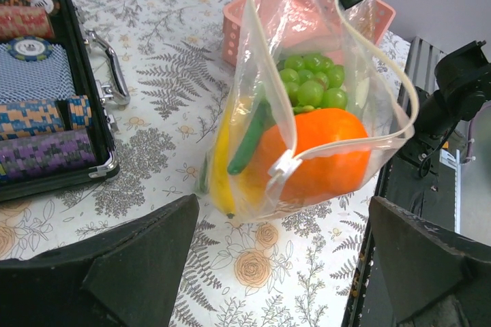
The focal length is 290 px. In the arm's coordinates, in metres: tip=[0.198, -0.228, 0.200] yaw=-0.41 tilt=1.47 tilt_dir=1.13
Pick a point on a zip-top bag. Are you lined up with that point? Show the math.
Zip-top bag: at (316, 126)
Spot straight below the gripper: (228, 283)
Gap right in the image ~ 0.020 m
Gap up in the image ~ 0.054 m
Image right, in the arm's axes = (cos(yaw), sin(yaw)) = (cos(-0.41), sin(-0.41)) = (0.917, -0.399)
Image up, in the arm's axes = (-sin(yaw), cos(yaw)) = (0.399, 0.917)
Move = gap right * image right + gap up * image up = 0.020 * (0.917, -0.399) + 0.054 * (0.399, 0.917) = (0.040, 0.042) m
Goal = tip + move = (0.198, -0.228) + (0.040, 0.042) = (0.238, -0.186) m
Length of the move = sqrt(0.040**2 + 0.042**2) = 0.058 m
Lined up (within 0.02 m)? 0.058 >= 0.02, so no
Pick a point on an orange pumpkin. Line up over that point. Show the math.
Orange pumpkin: at (326, 177)
Spot straight below the gripper: (228, 283)
Gap right in the image ~ 0.032 m
Gap up in the image ~ 0.028 m
Image right, in the arm's axes = (cos(yaw), sin(yaw)) = (cos(-0.41), sin(-0.41)) = (0.917, -0.399)
Image up, in the arm's axes = (-sin(yaw), cos(yaw)) = (0.399, 0.917)
Move = gap right * image right + gap up * image up = 0.032 * (0.917, -0.399) + 0.028 * (0.399, 0.917) = (0.041, 0.013) m
Goal = tip + move = (0.198, -0.228) + (0.041, 0.013) = (0.239, -0.215) m
Length of the move = sqrt(0.041**2 + 0.013**2) = 0.043 m
Lined up already (within 0.02 m)? 0.043 >= 0.02, so no
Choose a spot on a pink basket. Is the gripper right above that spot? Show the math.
Pink basket: at (231, 28)
Spot straight below the gripper: (228, 283)
Gap right in the image ~ -0.042 m
Gap up in the image ~ 0.328 m
Image right, in the arm's axes = (cos(yaw), sin(yaw)) = (cos(-0.41), sin(-0.41)) = (0.917, -0.399)
Image up, in the arm's axes = (-sin(yaw), cos(yaw)) = (0.399, 0.917)
Move = gap right * image right + gap up * image up = -0.042 * (0.917, -0.399) + 0.328 * (0.399, 0.917) = (0.092, 0.318) m
Goal = tip + move = (0.198, -0.228) + (0.092, 0.318) = (0.290, 0.090) m
Length of the move = sqrt(0.092**2 + 0.318**2) = 0.331 m
Lined up (within 0.02 m)? 0.331 >= 0.02, so no
